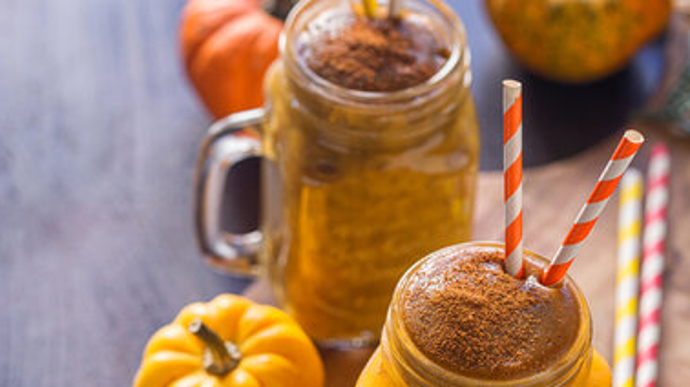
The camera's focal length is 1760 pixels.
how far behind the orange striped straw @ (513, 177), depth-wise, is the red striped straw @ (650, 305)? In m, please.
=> about 0.186 meters
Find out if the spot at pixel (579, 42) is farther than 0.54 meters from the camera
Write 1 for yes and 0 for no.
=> 1
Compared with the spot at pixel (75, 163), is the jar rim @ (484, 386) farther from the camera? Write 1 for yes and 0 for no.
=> 0
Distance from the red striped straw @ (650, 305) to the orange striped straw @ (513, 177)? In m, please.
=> about 0.209 meters
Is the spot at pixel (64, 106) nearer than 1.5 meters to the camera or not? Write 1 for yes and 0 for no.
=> 1
